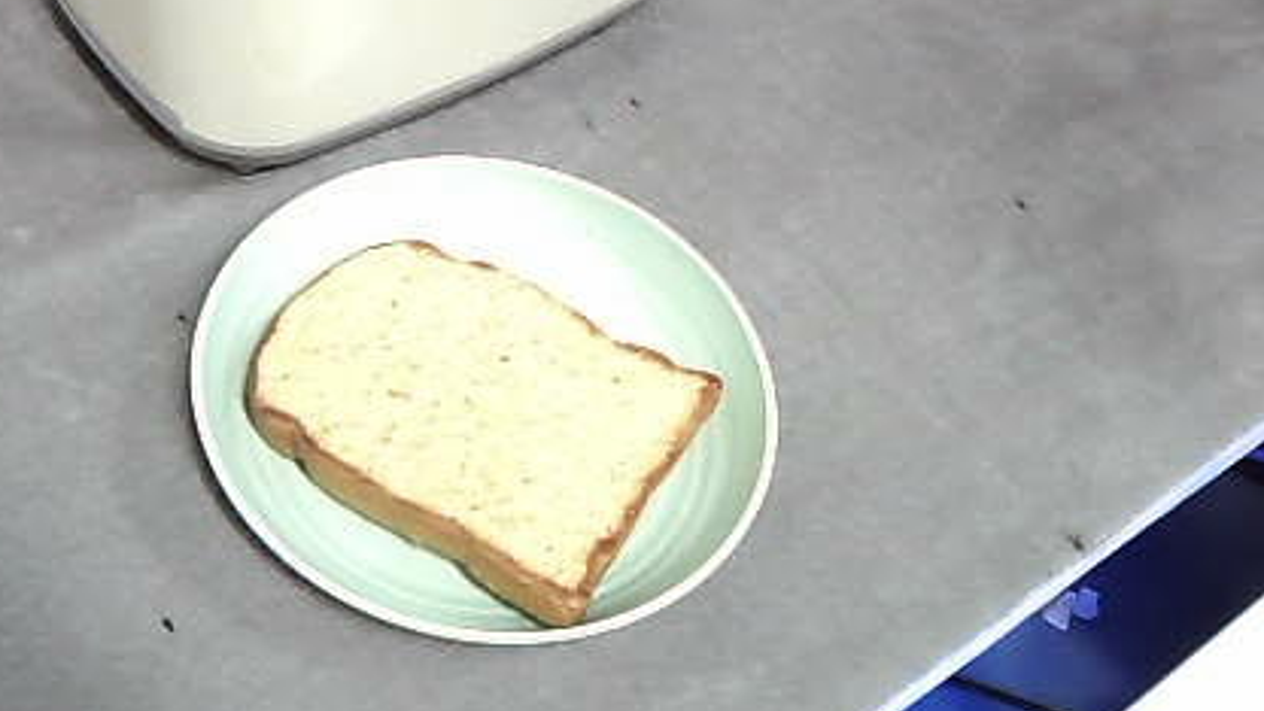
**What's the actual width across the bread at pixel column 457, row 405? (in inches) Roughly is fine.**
6

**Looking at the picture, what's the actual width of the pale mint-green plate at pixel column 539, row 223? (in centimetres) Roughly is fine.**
20

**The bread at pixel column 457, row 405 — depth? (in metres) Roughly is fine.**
0.46

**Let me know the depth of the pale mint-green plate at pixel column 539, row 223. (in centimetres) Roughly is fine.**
52

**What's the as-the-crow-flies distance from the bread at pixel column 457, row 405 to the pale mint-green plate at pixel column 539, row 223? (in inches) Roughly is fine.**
4

